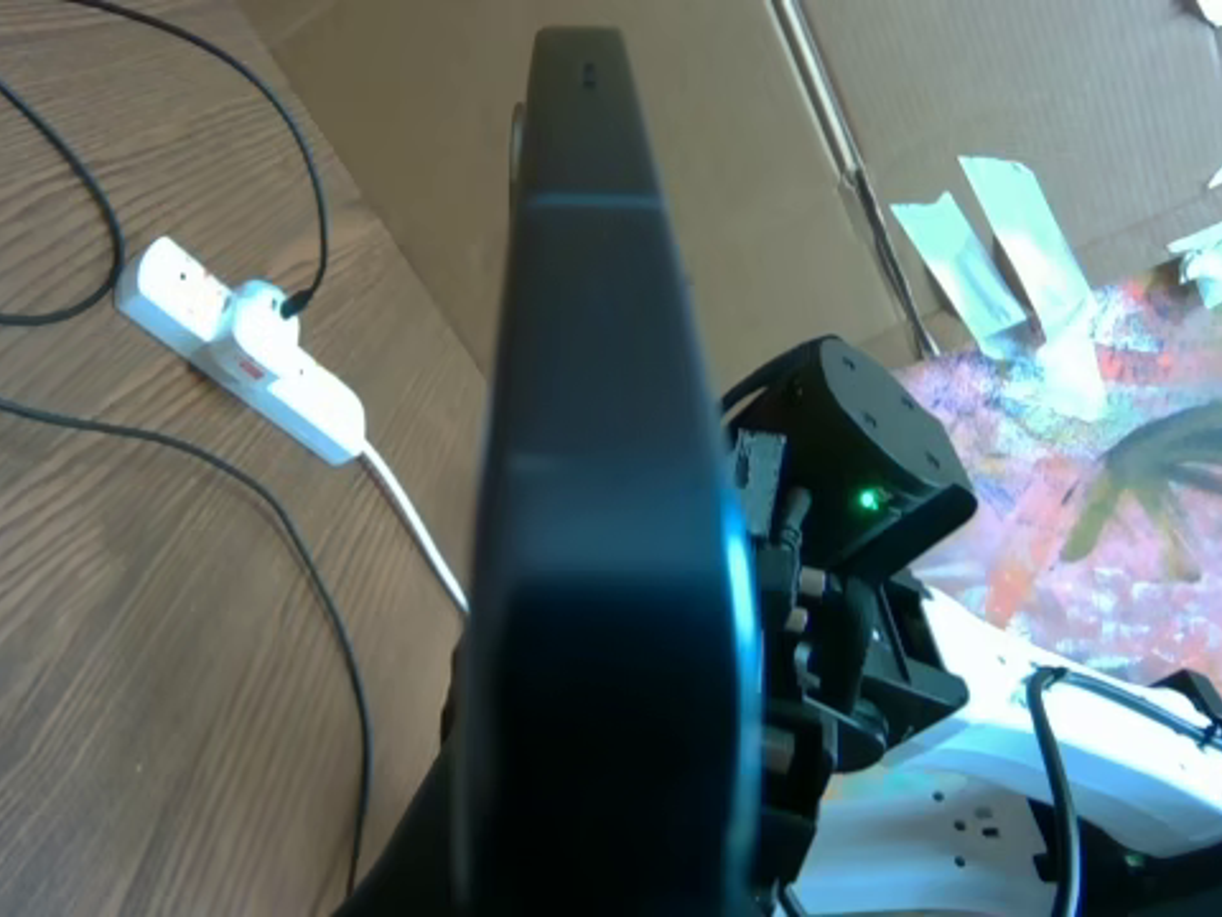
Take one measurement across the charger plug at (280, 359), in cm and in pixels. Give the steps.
Real size ≈ 19.5 cm
Edges: (140, 258), (363, 419)
Size in the image = √((363 − 140)² + (419 − 258)²) = 275 px
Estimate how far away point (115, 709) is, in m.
0.404
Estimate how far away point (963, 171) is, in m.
0.764
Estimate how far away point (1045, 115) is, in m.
0.730
